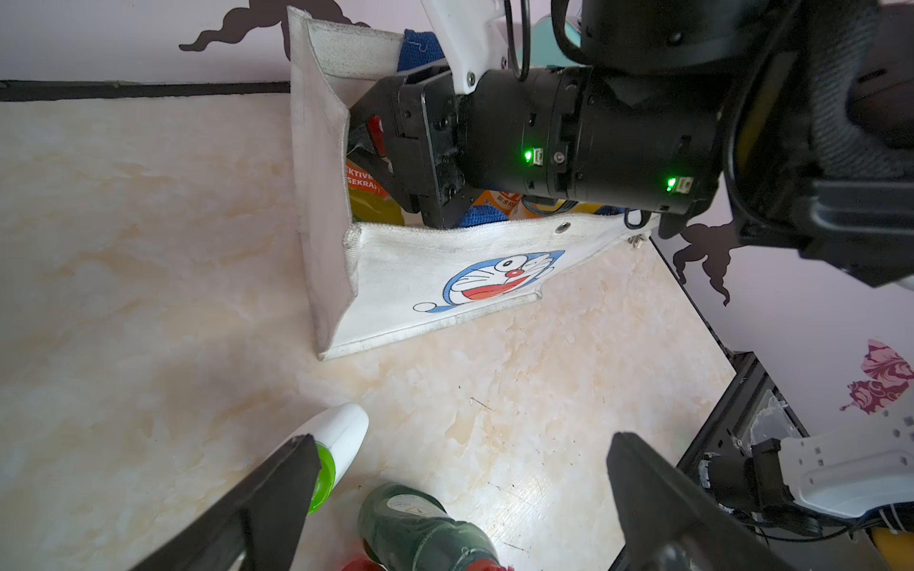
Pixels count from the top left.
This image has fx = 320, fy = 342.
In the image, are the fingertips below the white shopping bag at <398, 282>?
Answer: Yes.
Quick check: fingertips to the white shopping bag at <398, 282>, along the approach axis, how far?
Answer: 13.7 cm.
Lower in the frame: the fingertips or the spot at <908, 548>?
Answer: The spot at <908, 548>.
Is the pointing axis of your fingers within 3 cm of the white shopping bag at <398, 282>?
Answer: No.
